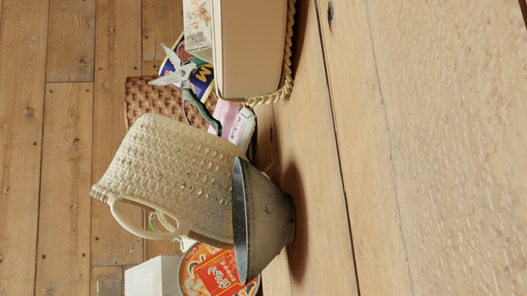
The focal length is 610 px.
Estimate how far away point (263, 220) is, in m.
0.628
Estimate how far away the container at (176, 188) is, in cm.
80.9
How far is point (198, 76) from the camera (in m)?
1.016
